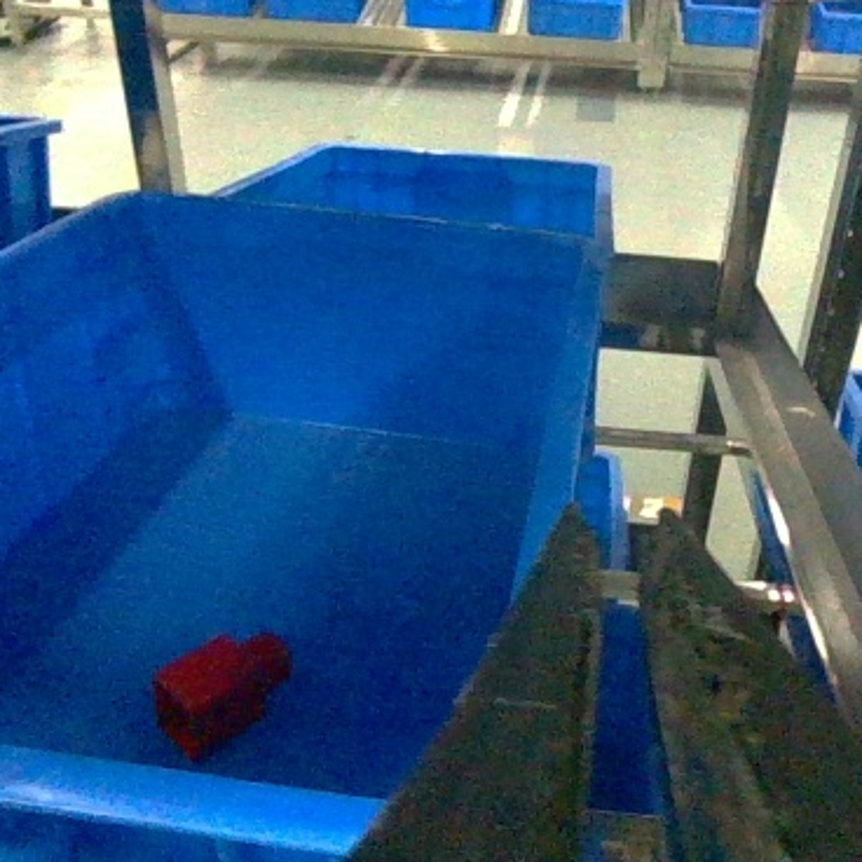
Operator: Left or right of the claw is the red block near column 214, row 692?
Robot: Left.
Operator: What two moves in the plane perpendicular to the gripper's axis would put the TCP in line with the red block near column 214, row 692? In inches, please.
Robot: 5.9 inches to the left and 10.8 inches down.
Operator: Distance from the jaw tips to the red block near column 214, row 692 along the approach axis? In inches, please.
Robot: 7.6 inches.
